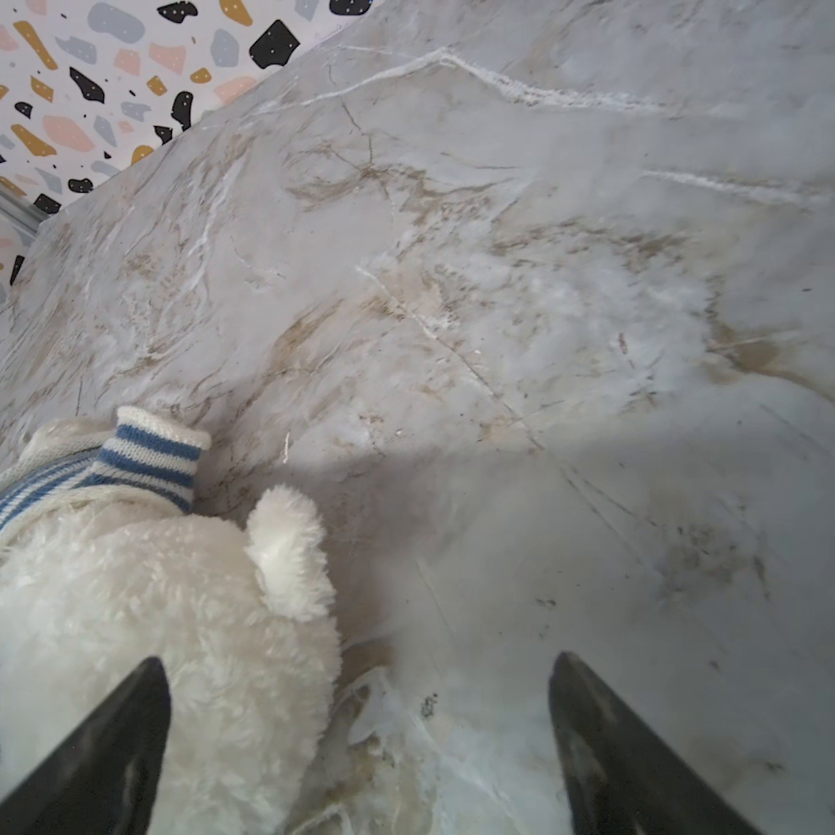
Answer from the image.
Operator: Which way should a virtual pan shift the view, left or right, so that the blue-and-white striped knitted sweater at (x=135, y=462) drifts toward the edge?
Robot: Right.
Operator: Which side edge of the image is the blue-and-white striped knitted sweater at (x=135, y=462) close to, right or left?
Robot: Left.
